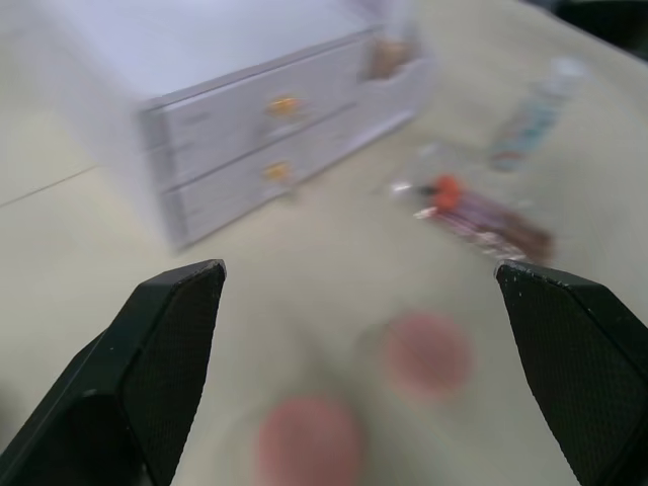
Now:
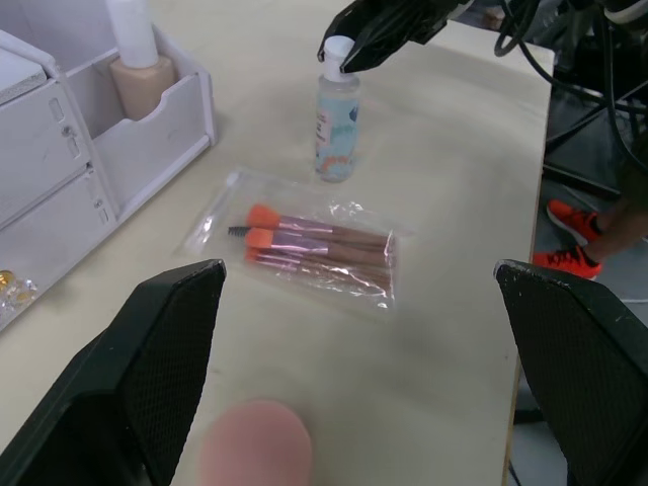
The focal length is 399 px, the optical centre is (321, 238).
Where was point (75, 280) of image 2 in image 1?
[304, 189]
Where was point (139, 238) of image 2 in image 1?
[350, 173]
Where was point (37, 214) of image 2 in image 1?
[314, 130]
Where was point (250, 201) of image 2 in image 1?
[437, 171]
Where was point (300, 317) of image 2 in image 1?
[467, 269]
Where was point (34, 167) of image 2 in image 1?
[329, 95]
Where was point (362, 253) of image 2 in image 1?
[526, 239]
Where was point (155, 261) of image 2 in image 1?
[360, 194]
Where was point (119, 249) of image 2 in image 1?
[336, 177]
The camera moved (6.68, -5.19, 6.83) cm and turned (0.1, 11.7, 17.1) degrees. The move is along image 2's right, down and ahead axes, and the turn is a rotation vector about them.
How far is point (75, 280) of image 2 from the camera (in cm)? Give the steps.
Match in image 1: (304, 189)
Lens distortion: small
Without the rotation = (304, 189) rotated by (-0.1, -11.7, -17.1) degrees = (207, 208)
Shift in x = 207 - 75 = 132 px
Pixels from centre = 207 - 321 = -114 px
Depth = (focal length * move right - pixels from centre * move ahead) / shift = (399 * 6.68 - (-114) * 6.83) / 132 = (2665.32 - (-778.62)) / 132 = 3443.94 / 132 = 26.1 cm
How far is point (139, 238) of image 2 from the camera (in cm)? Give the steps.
Match in image 1: (350, 173)
Lens distortion: small
Without the rotation = (350, 173) rotated by (-0.1, -11.7, -17.1) degrees = (249, 179)
Shift in x = 249 - 139 = 110 px
Pixels from centre = 249 - 321 = -72 px
Depth = (focal length * move right - pixels from centre * move ahead) / shift = (399 * 6.68 - (-72) * 6.83) / 110 = (2665.32 - (-491.76)) / 110 = 3157.08 / 110 = 28.7 cm
